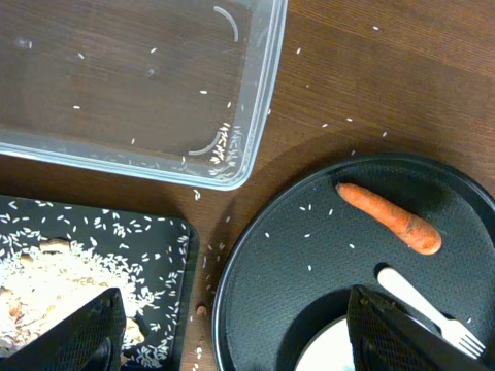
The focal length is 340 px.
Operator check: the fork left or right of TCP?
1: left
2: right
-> 2
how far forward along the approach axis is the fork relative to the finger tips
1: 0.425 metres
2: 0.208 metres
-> 2
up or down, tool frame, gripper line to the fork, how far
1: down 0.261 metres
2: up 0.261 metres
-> 1
